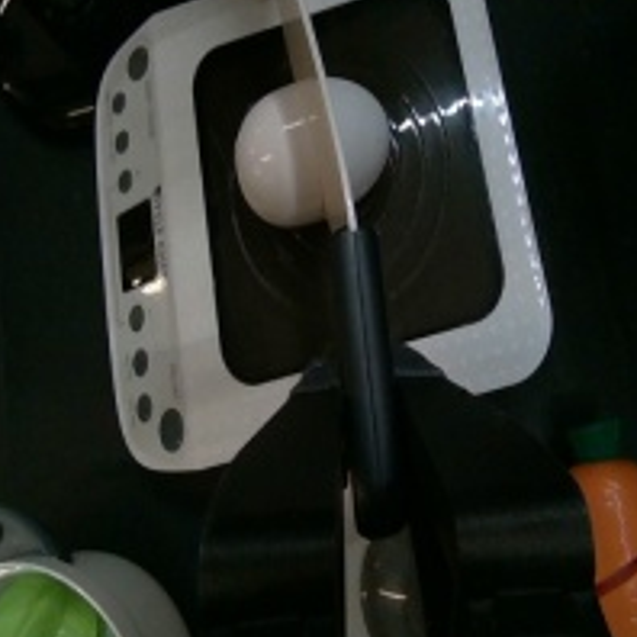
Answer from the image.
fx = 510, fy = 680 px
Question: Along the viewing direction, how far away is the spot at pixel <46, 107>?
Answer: 0.276m

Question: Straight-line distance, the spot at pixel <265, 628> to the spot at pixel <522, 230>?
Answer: 0.169m

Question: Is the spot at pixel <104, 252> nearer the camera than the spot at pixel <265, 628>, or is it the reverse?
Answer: the spot at pixel <265, 628>

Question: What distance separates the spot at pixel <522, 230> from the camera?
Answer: 0.202m

